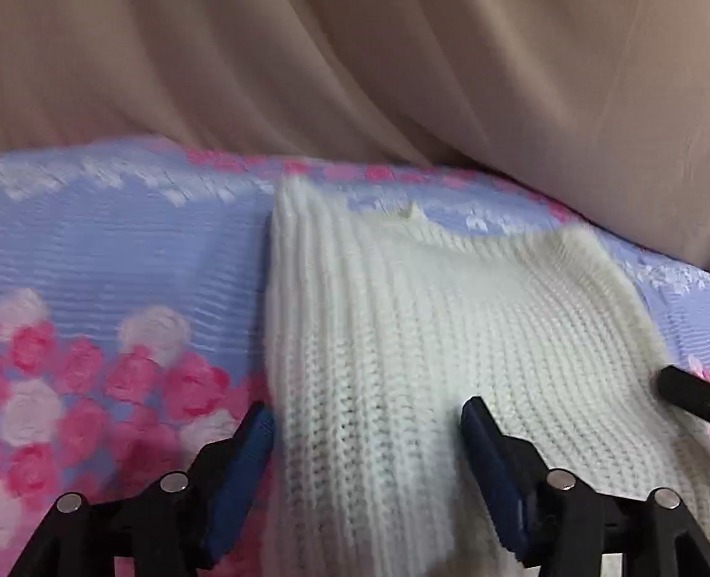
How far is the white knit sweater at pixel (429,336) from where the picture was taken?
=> About 5.7 inches.
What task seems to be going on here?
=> The grippers seem to be handling a piece of clothing on a bed, perhaps to fold it.
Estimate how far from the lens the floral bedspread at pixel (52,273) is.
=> Close to 6.5 inches.
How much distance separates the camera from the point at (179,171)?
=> Roughly 10.2 inches from the viewpoint.
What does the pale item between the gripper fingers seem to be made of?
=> Knitted yarn
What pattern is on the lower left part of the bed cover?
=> Pink and white flowers
